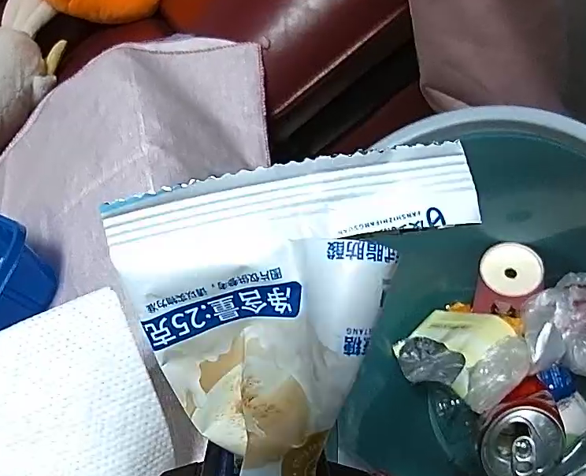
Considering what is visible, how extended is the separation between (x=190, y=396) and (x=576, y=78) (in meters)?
0.30

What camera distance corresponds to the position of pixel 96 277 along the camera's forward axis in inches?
11.20

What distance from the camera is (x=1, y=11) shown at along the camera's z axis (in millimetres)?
805

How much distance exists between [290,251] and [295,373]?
0.02 metres

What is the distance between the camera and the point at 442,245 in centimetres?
38.1

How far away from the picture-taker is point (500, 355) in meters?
0.29

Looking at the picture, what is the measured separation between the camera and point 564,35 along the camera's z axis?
24.2 cm

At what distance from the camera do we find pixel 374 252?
82 millimetres

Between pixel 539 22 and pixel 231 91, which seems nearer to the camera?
pixel 539 22

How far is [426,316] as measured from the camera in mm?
409

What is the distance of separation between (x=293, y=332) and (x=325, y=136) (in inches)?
22.33

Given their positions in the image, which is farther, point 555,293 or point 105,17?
point 105,17

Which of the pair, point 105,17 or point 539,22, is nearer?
point 539,22

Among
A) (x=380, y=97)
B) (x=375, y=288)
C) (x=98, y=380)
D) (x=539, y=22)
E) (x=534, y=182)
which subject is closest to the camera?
(x=375, y=288)

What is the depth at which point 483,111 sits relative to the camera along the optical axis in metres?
0.28

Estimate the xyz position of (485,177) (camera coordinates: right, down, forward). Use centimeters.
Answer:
(13.3, -4.5, 31.7)

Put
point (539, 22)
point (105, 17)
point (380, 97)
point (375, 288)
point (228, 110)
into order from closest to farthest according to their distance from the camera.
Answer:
point (375, 288), point (539, 22), point (228, 110), point (380, 97), point (105, 17)

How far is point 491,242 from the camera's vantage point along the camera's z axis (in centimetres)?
37.7

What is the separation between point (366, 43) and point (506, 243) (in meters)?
0.29

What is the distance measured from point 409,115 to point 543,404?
1.592ft

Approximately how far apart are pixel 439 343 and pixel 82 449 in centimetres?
25.7

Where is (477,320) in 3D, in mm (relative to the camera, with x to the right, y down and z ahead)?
(135, 56, 331)

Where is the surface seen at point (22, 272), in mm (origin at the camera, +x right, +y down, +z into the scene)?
(-177, 18, 283)
